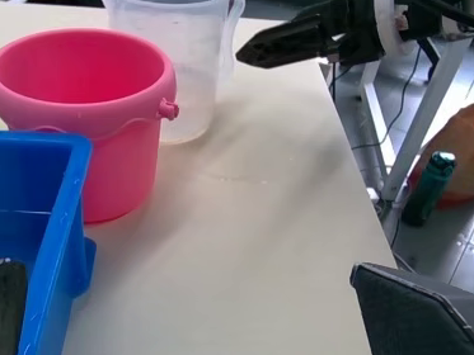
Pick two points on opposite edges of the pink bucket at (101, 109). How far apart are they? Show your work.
Real size ≈ 12.2 cm
Endpoints: (39, 33), (154, 174)
Apparent size = √((154 - 39)² + (174 - 33)²) = 182 px
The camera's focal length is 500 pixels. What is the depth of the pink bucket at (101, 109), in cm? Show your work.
Depth = focal length × real size / apparent size = 500 × 12.2 / 182 = 33.5 cm
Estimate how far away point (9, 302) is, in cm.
8.8
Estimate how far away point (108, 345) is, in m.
0.265
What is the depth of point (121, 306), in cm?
28.5
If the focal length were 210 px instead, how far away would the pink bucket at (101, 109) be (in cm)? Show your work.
Depth = focal length × real size / apparent size = 210 × 12.2 / 182 = 14.1 cm
